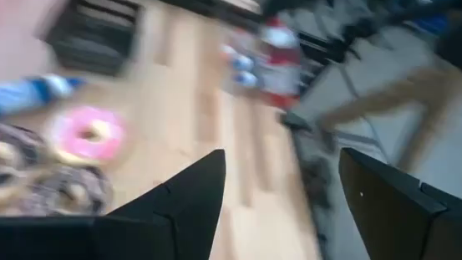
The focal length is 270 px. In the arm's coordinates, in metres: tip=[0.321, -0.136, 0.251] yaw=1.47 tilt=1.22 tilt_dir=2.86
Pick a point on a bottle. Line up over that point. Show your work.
Bottle: pixel (24, 95)
Going straight down, the gripper lands: below the image
Error right in the image ≈ -0.214 m
Error up in the image ≈ 0.177 m
Image right, in the arm's axes = (cos(yaw), sin(yaw)) = (cos(1.47), sin(1.47)) = (0.101, 0.995)
Image up, in the arm's axes = (-sin(yaw), cos(yaw)) = (-0.995, 0.101)
Move = error right * image right + error up * image up = -0.214 * (0.101, 0.995) + 0.177 * (-0.995, 0.101) = (-0.198, -0.195) m
Target = tip + move = (0.321, -0.136) + (-0.198, -0.195) = (0.123, -0.331) m
Distance to move = sqrt((-0.198)^2 + (-0.195)^2) = 0.278 m
Lined up before moving (within 0.02 m)? 0.278 >= 0.02, so no
